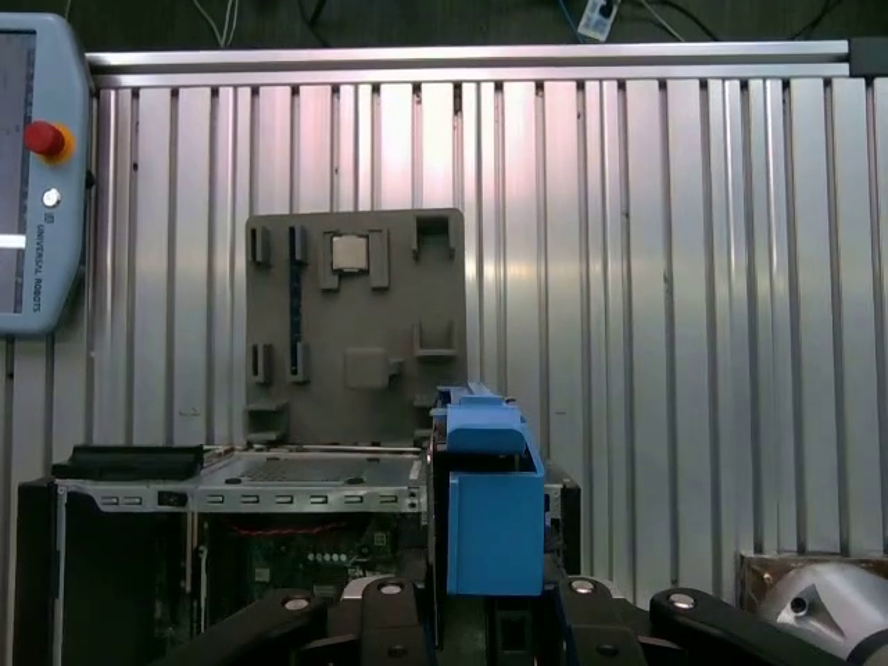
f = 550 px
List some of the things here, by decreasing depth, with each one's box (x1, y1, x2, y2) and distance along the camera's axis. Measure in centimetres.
gray plastic tray: [246, 210, 466, 444], 51.9 cm
silver metal cylinder: [758, 563, 888, 666], 45.1 cm

